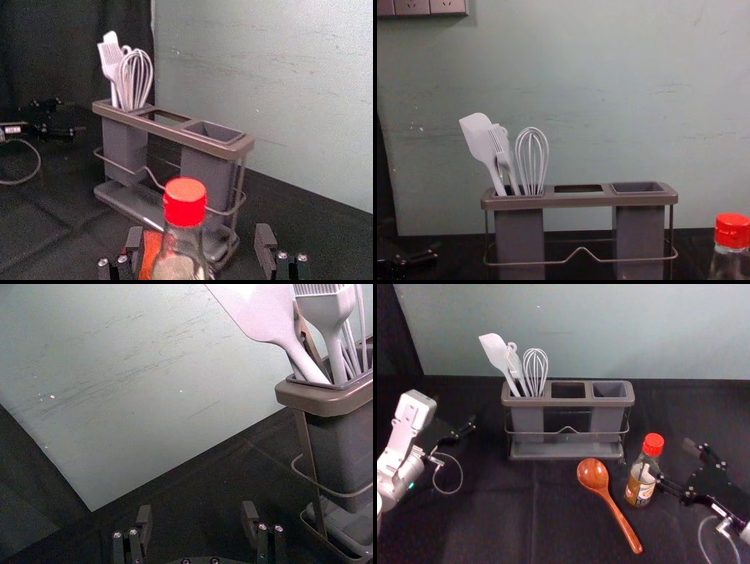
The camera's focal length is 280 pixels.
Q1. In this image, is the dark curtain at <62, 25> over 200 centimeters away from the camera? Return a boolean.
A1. false

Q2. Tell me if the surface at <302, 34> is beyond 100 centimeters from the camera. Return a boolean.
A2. false

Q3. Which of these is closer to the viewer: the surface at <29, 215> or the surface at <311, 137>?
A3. surface at <29, 215>

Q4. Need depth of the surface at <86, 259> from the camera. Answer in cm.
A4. 34.7

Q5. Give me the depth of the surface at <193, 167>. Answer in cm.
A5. 33.3

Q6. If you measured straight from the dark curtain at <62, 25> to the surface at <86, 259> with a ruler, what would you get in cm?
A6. 75.6

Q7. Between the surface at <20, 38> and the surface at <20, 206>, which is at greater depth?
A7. surface at <20, 38>

